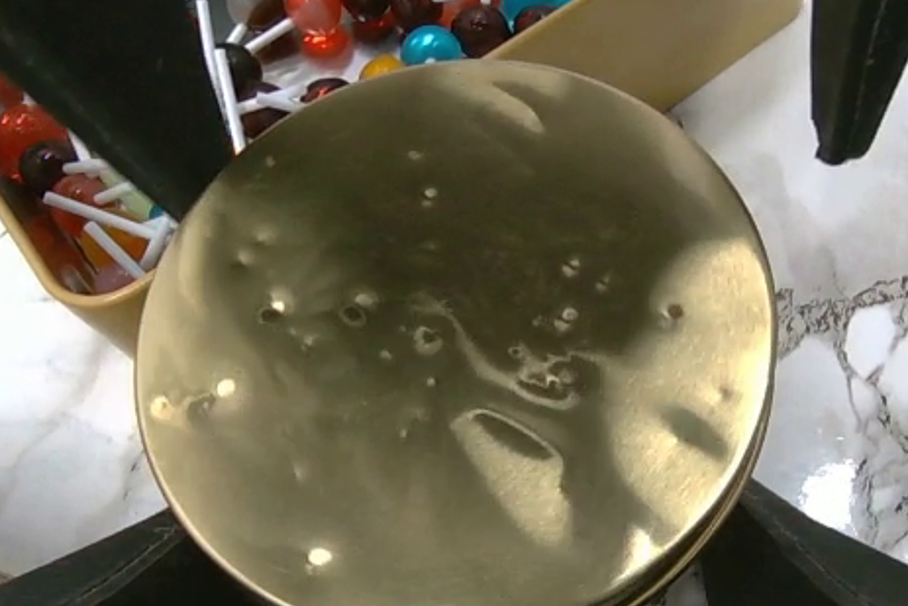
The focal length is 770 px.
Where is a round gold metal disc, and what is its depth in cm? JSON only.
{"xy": [455, 352], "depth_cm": 9.4}
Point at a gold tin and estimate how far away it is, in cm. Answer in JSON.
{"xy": [677, 16], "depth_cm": 16.4}
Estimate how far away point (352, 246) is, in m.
0.10
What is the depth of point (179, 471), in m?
0.09
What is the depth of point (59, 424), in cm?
16.7
